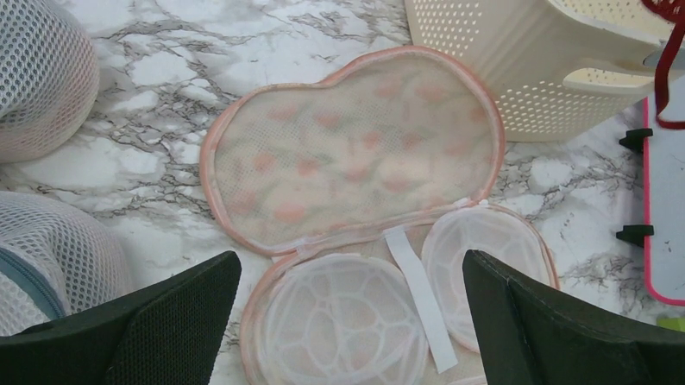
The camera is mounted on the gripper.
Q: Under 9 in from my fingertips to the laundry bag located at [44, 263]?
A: Yes
